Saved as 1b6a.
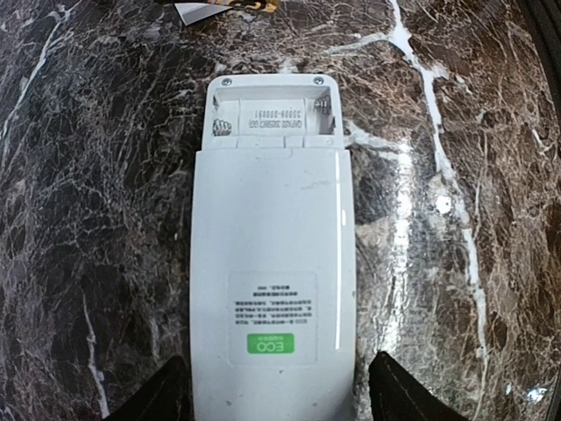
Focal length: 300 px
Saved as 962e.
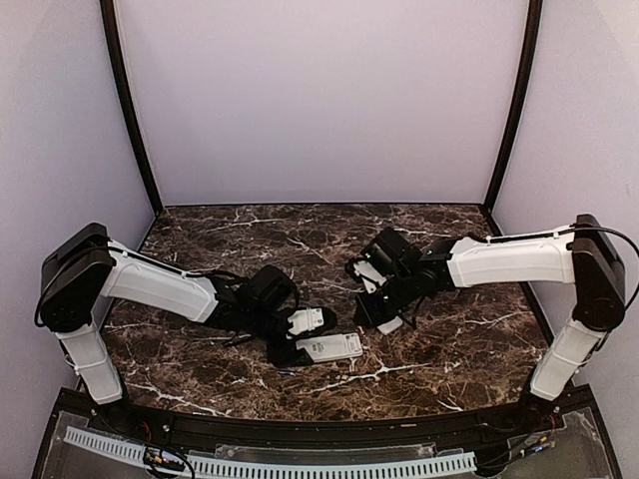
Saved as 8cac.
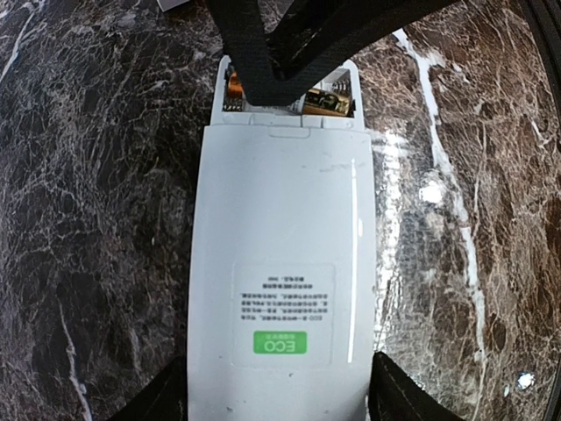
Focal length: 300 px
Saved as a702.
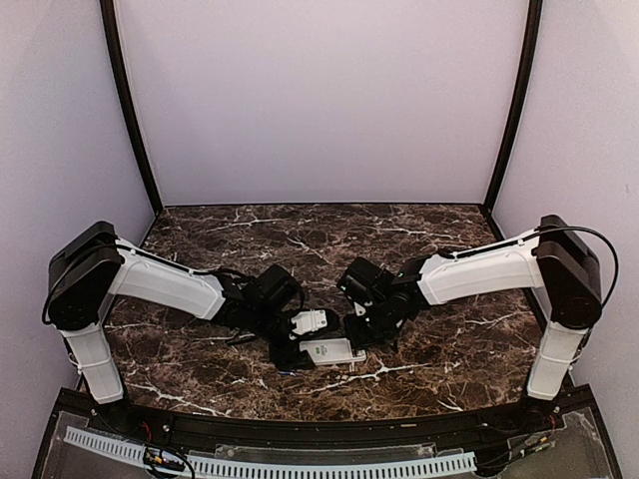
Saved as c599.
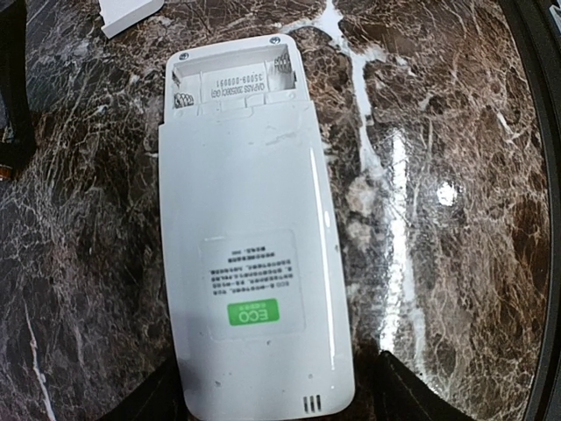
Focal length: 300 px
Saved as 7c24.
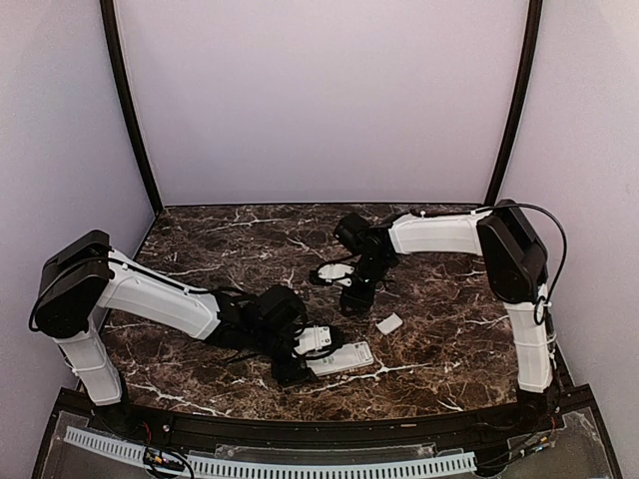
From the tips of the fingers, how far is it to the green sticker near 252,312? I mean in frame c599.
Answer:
0.027 m
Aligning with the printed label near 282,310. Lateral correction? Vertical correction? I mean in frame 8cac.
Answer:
Right by 0.000 m / up by 0.028 m
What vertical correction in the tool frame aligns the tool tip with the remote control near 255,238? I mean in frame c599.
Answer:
Up by 0.044 m
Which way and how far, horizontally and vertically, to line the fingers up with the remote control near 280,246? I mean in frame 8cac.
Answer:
Left by 0.000 m / up by 0.043 m
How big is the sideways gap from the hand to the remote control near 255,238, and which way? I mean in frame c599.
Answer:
Left by 0.008 m
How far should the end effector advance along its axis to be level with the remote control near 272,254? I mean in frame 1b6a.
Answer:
0.018 m
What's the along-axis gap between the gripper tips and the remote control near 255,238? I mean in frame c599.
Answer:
0.014 m
